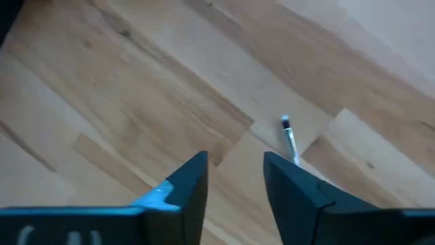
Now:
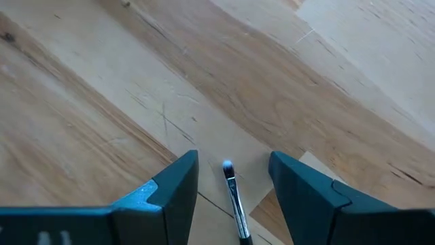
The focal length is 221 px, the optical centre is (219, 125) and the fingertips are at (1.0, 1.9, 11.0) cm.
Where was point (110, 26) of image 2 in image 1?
[198, 21]
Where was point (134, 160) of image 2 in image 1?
[216, 118]
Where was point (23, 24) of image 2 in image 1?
[135, 23]
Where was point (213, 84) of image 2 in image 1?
[274, 60]
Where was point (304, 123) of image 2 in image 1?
[342, 87]
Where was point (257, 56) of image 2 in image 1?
[308, 38]
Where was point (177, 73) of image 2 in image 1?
[248, 53]
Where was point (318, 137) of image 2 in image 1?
[353, 97]
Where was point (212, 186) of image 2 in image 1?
[272, 137]
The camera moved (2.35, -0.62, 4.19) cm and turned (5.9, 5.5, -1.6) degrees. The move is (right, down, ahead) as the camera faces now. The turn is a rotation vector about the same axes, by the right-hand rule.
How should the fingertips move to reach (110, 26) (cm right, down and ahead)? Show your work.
In image 1: (198, 21)
Lens distortion: small
Corrected for the turn = (198, 21) rotated by (-5.9, -5.5, 1.6) degrees = (180, 46)
Shift in x = 180 - 110 = 70 px
Pixels from centre = 180 - 219 = -39 px
Depth = (focal length * move right - pixels from centre * move ahead) / shift = (221 * 2.35 - (-39) * 4.19) / 70 = (519.35 - (-163.41)) / 70 = 682.76 / 70 = 9.8 cm
Right of the camera = (x - centre x) * depth / focal length = (110 - 219) * 9.8 / 221 = -4.8 cm
Down from the camera = (y - centre y) * depth / focal length = (26 - 125) * 9.8 / 221 = -4.4 cm
From the fingertips = (right, down, depth) - fingertips = (-4.8, -4.4, 9.8) - (1.0, 1.9, 11.0) = (-5.8, -6.3, -1.2) cm
Between the fingers? no
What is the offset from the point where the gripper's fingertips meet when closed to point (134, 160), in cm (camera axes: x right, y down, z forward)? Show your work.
In image 1: (216, 118)
Lens distortion: small
Corrected for the turn = (216, 118) rotated by (-5.9, -5.5, 1.6) degrees = (195, 140)
Shift in x = 195 - 134 = 61 px
Pixels from centre = 195 - 219 = -24 px
Depth = (focal length * move right - pixels from centre * move ahead) / shift = (221 * 2.35 - (-24) * 4.19) / 61 = (519.35 - (-100.56)) / 61 = 619.91 / 61 = 10.2 cm
Right of the camera = (x - centre x) * depth / focal length = (134 - 219) * 10.2 / 221 = -3.9 cm
Down from the camera = (y - centre y) * depth / focal length = (160 - 125) * 10.2 / 221 = 1.6 cm
From the fingertips = (right, down, depth) - fingertips = (-3.9, 1.6, 10.2) - (1.0, 1.9, 11.0) = (-4.9, -0.3, -0.8) cm
Between the fingers? maybe
